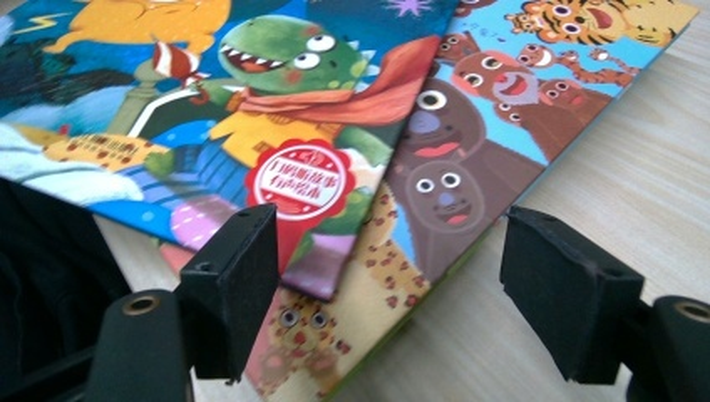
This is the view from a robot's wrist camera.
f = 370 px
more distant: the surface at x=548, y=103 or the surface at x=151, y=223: The surface at x=548, y=103
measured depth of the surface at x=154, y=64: 0.172 m
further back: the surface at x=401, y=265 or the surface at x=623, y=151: The surface at x=623, y=151
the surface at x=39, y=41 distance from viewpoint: 0.190 m
